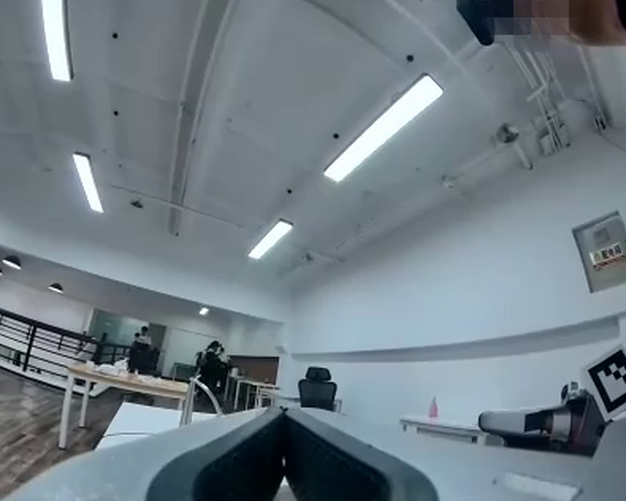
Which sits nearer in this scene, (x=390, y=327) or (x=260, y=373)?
(x=390, y=327)

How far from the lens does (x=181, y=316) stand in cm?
484.1

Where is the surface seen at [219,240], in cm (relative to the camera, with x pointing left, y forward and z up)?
(185.6, 456.2, 24.2)

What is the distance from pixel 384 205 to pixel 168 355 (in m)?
5.368

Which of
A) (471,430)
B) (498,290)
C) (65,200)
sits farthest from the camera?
(65,200)

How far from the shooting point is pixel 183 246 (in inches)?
174.26

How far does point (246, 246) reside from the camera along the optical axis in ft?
15.389

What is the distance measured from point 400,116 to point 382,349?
2.559 meters

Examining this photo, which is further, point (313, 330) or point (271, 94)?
point (313, 330)

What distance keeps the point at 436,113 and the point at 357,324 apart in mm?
2789

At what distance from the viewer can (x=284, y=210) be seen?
145.24 inches

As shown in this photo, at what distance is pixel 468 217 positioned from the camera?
8.326ft

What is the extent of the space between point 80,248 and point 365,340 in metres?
5.256

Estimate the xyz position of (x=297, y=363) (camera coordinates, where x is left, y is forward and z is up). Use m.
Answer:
(0.281, 4.427, -2.270)

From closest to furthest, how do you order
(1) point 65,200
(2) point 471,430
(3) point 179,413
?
1. (3) point 179,413
2. (2) point 471,430
3. (1) point 65,200

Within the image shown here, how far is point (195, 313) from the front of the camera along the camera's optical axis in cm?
505.7

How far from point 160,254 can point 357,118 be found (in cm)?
408.5

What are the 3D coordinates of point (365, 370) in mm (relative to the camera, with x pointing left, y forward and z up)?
(-771, 3062, -1644)

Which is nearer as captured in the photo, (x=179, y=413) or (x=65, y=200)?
(x=179, y=413)

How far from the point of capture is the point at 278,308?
16.705ft

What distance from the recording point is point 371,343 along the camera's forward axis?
3.077 meters

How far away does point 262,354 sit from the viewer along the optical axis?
565.3cm

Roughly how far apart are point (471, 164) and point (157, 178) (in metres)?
4.231
